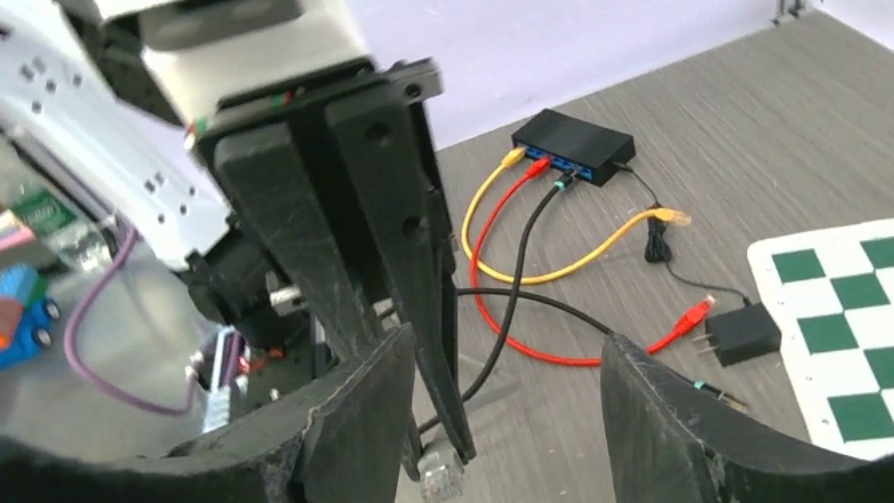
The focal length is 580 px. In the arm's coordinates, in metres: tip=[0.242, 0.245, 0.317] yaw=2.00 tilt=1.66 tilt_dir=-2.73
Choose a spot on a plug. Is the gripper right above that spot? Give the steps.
Plug: at (743, 332)
Spot straight below the gripper: below the image
Offset right in the image ≈ 0.128 m
Offset up in the image ≈ 0.192 m
Image right, in the arm's axes = (cos(yaw), sin(yaw)) = (cos(2.00), sin(2.00)) = (-0.416, 0.909)
Image up, in the arm's axes = (-sin(yaw), cos(yaw)) = (-0.909, -0.416)
Move = offset right × image right + offset up × image up = 0.128 × (-0.416, 0.909) + 0.192 × (-0.909, -0.416) = (-0.228, 0.036) m
Target = tip + move = (0.242, 0.245) + (-0.228, 0.036) = (0.014, 0.281) m
Distance to move = √((-0.228)² + 0.036²) = 0.231 m
Lined up (within 0.02 m)? 0.231 ≥ 0.02, so no
